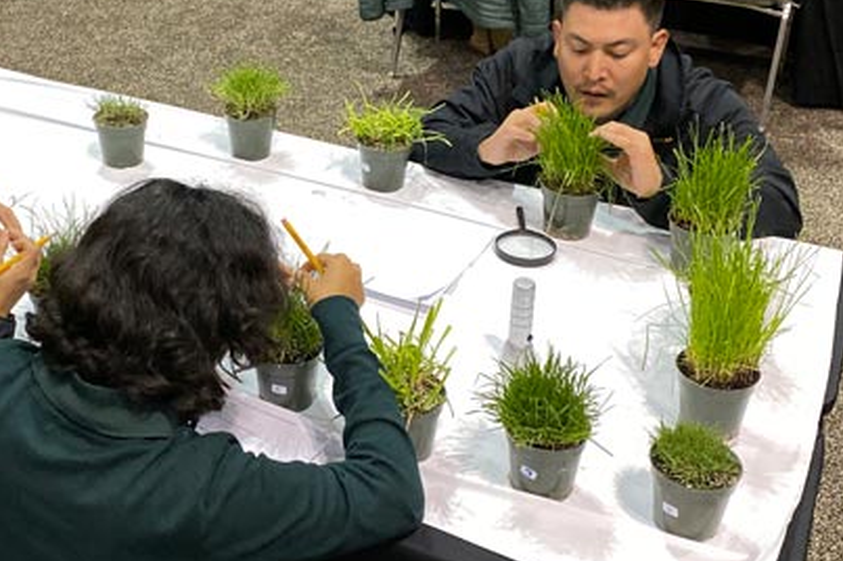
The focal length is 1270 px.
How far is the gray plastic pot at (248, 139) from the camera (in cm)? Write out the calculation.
Endpoints: (228, 136), (273, 136)
Physical span ~ 7.5 cm
Apparent span = 273 - 228 = 45 px
Depth = focal length * physical span / apparent span = 1270 * 7.5 / 45 = 211.7 cm
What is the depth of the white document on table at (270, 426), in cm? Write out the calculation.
Endpoints: (214, 412), (340, 458)
Physical span ~ 15.3 cm
Apparent span = sqrt((340 - 214)**2 + (458 - 412)**2) = 134 px
Depth = focal length * physical span / apparent span = 1270 * 15.3 / 134 = 145.0 cm
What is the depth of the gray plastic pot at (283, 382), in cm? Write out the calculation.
Endpoints: (257, 383), (316, 383)
Physical span ~ 7.0 cm
Apparent span = 316 - 257 = 59 px
Depth = focal length * physical span / apparent span = 1270 * 7.0 / 59 = 150.7 cm
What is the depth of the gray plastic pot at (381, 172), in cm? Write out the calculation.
Endpoints: (359, 154), (410, 154)
Physical span ~ 7.9 cm
Apparent span = 410 - 359 = 51 px
Depth = focal length * physical span / apparent span = 1270 * 7.9 / 51 = 196.7 cm
